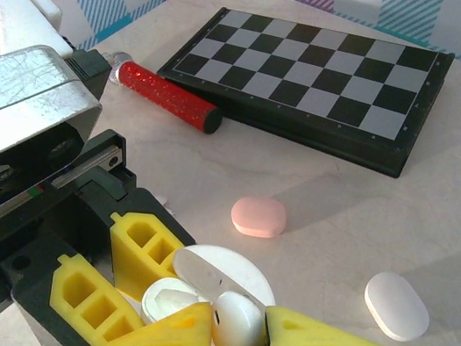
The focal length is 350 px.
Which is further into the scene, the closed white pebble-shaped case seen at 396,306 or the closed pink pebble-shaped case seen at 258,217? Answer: Given the closed white pebble-shaped case seen at 396,306 and the closed pink pebble-shaped case seen at 258,217, the farther one from the lens is the closed pink pebble-shaped case.
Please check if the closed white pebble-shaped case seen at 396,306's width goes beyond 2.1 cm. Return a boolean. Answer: True
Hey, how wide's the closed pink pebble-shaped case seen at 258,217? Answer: In reality, the closed pink pebble-shaped case seen at 258,217 is 6.0 cm wide.
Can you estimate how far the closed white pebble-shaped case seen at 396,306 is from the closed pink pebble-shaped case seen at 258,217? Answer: The distance from the closed pink pebble-shaped case seen at 258,217 to the closed white pebble-shaped case seen at 396,306 is 15.3 cm.
